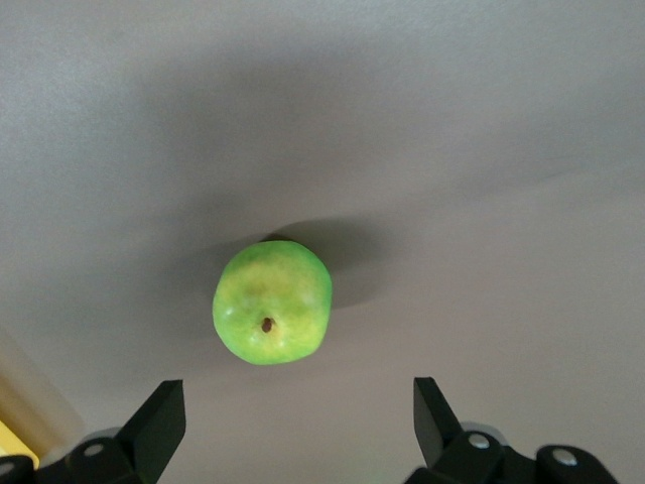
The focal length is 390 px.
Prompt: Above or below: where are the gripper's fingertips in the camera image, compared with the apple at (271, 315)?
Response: below

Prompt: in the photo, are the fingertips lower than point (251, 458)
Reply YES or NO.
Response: NO

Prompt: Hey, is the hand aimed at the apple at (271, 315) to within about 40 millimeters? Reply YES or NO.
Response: YES

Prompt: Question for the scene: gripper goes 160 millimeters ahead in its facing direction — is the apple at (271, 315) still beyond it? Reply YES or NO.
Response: NO

